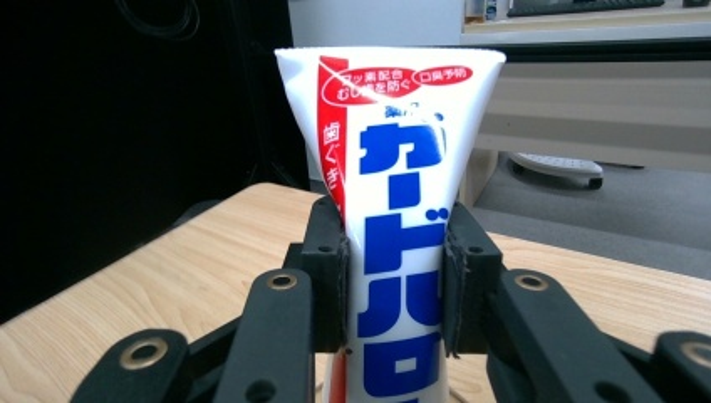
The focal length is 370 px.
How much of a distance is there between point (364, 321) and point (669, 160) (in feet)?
4.478

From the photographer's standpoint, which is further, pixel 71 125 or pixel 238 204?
pixel 71 125

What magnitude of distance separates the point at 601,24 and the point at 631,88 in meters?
0.204

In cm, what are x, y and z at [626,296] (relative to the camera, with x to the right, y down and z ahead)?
(22.2, 7.8, 29.6)

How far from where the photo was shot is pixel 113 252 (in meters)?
1.253

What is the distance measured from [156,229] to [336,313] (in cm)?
149.2

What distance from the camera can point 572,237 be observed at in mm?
1364

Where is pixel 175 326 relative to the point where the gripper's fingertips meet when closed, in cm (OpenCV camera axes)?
(-16.3, 10.1, 19.9)

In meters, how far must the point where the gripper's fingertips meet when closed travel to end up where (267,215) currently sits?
0.375

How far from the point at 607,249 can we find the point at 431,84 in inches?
59.05

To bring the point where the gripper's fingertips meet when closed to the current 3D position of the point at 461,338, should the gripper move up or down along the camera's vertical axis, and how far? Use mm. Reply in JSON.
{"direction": "down", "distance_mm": 23}

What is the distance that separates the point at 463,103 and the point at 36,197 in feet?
4.260

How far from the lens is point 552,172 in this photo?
1690mm

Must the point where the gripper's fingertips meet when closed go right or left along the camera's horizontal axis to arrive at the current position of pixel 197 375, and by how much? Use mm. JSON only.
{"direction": "left", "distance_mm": 36}

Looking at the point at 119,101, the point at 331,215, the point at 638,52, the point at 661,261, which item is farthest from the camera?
the point at 661,261

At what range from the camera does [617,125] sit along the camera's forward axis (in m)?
1.098

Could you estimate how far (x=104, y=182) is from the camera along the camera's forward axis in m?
1.157

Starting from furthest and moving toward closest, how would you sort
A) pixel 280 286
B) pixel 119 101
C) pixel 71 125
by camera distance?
pixel 119 101
pixel 71 125
pixel 280 286

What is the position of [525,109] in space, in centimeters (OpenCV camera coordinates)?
(57.3, -30.5, 121.6)

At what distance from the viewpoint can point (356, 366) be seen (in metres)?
0.084

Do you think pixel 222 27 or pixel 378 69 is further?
pixel 222 27

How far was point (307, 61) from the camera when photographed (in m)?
0.087

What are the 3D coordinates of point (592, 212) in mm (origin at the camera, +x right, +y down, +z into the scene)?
(987, 47, 1501)

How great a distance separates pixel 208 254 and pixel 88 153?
96.9 centimetres

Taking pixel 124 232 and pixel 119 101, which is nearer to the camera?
pixel 119 101

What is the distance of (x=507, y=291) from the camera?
0.067 m

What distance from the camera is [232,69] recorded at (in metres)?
1.336
